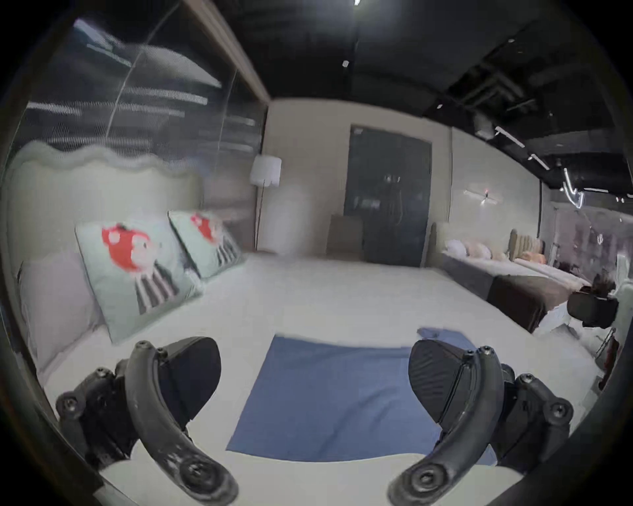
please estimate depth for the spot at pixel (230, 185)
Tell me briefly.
About 6.3 feet from the camera.
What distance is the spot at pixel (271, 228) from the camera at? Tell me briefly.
Its depth is about 9.3 feet.
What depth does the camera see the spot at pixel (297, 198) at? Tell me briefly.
Looks like 9.0 feet.
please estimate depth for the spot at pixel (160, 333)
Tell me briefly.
Looks like 1.2 feet.
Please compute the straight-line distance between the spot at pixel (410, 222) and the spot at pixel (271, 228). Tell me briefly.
The distance is about 7.3 feet.
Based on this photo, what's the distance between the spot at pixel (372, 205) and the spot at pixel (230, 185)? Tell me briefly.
Looks like 6.7 feet.
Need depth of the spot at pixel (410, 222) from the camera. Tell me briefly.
Depth: 9.2 feet.
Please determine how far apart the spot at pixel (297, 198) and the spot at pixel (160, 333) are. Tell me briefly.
Somewhere around 8.5 feet.
